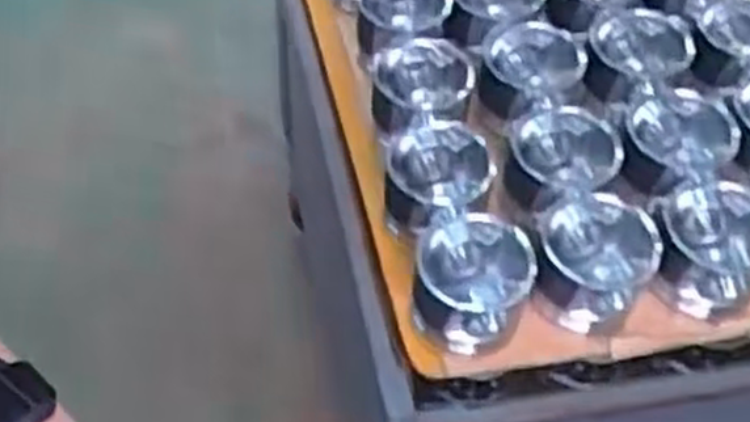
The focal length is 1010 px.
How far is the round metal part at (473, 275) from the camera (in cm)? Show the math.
Edges: (472, 212), (472, 355)
Real span ≈ 12.3 cm
Span in pixels = 355 − 212 = 143 px
Distance from the camera = focal length × real span / span in pixels = 1010 × 12.3 / 143 = 86.9 cm
